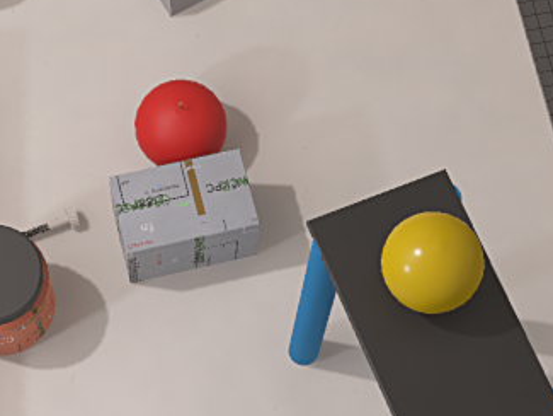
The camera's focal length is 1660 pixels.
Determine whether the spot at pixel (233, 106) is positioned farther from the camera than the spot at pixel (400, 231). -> yes
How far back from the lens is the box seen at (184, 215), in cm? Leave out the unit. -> 135
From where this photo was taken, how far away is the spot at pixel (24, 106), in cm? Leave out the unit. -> 147
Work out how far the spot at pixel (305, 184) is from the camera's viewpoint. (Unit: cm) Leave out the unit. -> 146
